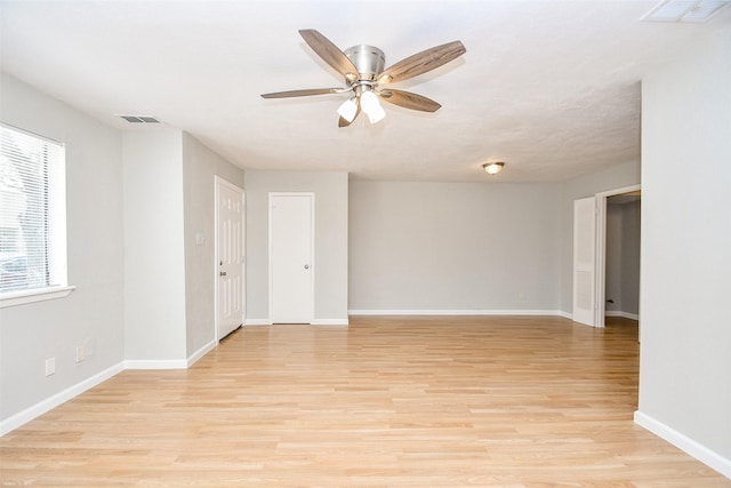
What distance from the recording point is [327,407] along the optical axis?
2.70 m

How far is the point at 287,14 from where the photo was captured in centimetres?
172

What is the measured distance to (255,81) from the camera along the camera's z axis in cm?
242

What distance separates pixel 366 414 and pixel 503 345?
254 cm

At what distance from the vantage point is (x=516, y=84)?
8.11ft

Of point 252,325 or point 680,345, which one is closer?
point 680,345

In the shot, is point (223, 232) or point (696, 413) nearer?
point (696, 413)

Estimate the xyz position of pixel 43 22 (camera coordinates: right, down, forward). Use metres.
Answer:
(-1.66, -1.15, 1.79)

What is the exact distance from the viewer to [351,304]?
6.28 metres

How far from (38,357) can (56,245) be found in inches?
33.9

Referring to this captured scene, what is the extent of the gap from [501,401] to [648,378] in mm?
1006

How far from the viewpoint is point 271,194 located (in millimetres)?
5457

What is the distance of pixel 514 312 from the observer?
20.9 ft

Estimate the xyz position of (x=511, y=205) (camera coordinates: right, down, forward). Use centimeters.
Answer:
(268, -72, 636)

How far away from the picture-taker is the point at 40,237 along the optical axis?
2654 millimetres

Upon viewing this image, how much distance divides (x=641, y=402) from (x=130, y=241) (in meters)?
4.61

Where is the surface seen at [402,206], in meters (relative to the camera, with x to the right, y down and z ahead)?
(0.67, -0.69, 6.27)

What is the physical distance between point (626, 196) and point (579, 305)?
1.94 m

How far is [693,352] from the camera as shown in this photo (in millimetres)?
2029

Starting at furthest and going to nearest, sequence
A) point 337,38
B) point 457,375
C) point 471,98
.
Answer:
point 457,375 > point 471,98 > point 337,38

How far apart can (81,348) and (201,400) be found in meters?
1.17

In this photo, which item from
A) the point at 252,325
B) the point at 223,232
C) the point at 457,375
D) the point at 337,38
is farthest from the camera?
the point at 252,325
